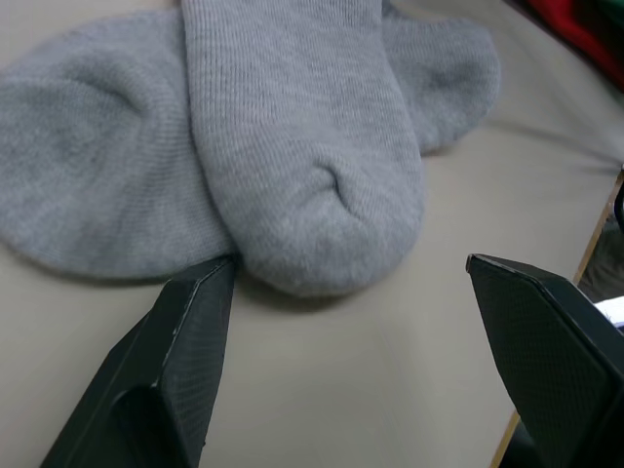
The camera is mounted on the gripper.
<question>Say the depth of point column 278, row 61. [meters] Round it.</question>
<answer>0.11 m.</answer>
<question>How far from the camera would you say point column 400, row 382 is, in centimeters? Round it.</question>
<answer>11 cm.</answer>
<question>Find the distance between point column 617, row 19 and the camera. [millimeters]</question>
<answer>268 mm.</answer>
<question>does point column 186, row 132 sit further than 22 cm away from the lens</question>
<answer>No.</answer>
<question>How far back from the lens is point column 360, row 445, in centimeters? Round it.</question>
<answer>10 cm.</answer>
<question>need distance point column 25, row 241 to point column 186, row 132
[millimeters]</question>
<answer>41 mm.</answer>
